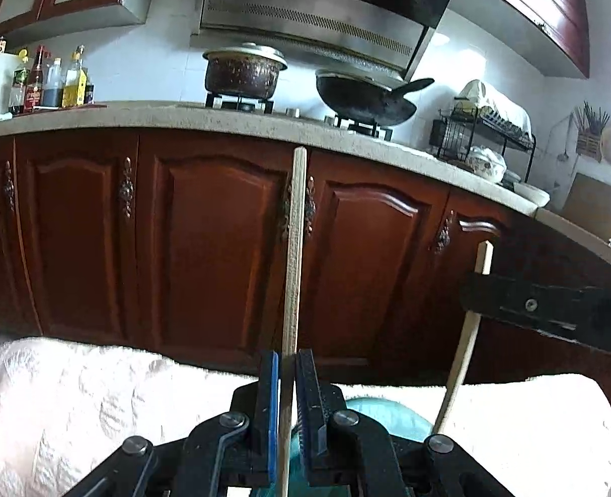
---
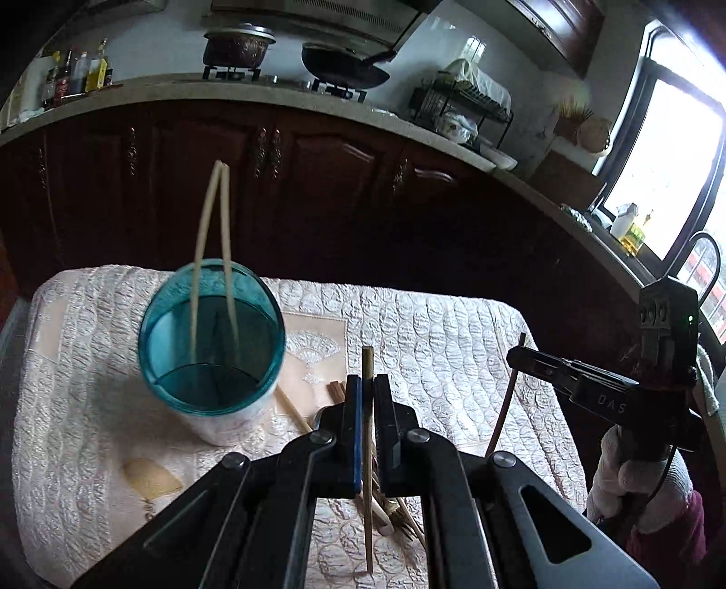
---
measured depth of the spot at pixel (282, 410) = 28.7 cm
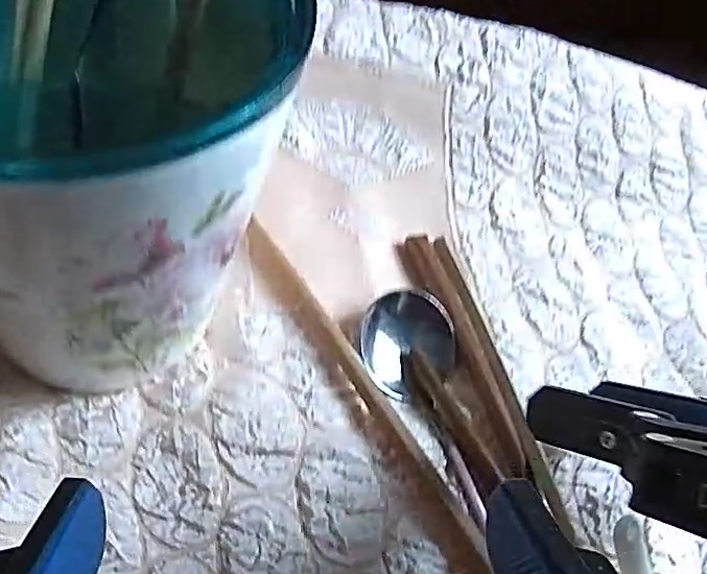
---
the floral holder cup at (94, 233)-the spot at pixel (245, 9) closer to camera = the floral holder cup at (94, 233)
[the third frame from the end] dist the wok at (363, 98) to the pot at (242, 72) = 34.9 cm
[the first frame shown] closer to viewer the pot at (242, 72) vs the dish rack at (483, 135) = the pot
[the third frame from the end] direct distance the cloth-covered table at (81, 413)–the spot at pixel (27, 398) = 5.9 cm
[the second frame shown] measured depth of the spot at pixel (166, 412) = 22.8 cm
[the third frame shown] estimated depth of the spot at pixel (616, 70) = 35.0 cm
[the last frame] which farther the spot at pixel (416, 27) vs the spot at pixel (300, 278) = the spot at pixel (416, 27)
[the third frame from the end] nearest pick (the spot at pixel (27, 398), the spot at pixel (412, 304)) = the spot at pixel (27, 398)
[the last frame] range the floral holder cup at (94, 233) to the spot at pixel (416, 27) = 23.4 cm
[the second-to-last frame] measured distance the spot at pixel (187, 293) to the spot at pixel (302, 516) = 21.8 cm
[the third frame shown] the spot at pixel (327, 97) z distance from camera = 29.5 cm
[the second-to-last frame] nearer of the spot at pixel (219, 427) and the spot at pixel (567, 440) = the spot at pixel (219, 427)
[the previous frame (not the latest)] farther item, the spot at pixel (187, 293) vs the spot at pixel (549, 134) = the spot at pixel (549, 134)
